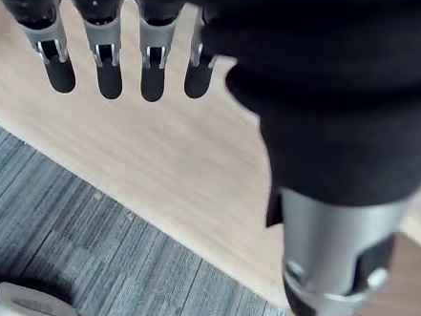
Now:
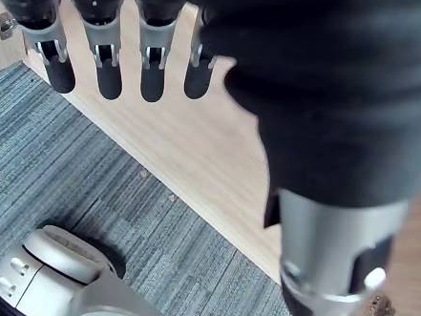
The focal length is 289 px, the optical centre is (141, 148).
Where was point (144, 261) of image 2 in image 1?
[108, 288]
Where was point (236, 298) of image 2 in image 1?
[207, 309]
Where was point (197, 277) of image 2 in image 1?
[164, 295]
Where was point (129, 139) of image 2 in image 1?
[79, 163]
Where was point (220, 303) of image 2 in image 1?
out of view
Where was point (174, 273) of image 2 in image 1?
[140, 295]
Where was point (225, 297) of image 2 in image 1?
[196, 310]
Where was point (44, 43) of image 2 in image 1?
on the gripper
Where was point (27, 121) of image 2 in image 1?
out of view
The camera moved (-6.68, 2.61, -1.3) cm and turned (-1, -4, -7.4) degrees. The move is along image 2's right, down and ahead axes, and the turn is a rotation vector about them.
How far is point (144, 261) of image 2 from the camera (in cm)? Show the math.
Match in image 1: (108, 288)
Lens distortion: small
Corrected for the turn = (108, 288) rotated by (1, 4, 7.4) degrees = (111, 277)
Parallax in x = 111 − 144 = -33 px
Pixels from centre = 111 − 141 = -30 px
Depth = (focal length × move right − pixels from centre × move ahead) ÷ parallax = (289 × (-6.68) − (-30) × (-1.3)) ÷ (-33) = (-1930.52 − 39) ÷ (-33) = -1969.52 ÷ (-33) = 59.7 cm
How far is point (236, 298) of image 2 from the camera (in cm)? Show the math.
Match in image 1: (207, 309)
Lens distortion: small
Corrected for the turn = (207, 309) rotated by (1, 4, 7.4) degrees = (206, 313)
Parallax in x = 206 − 236 = -30 px
Pixels from centre = 206 − 141 = 65 px
Depth = (focal length × move right − pixels from centre × move ahead) ÷ parallax = (289 × (-6.68) − 65 × (-1.3)) ÷ (-30) = (-1930.52 − (-84.5)) ÷ (-30) = -1846.02 ÷ (-30) = 61.5 cm
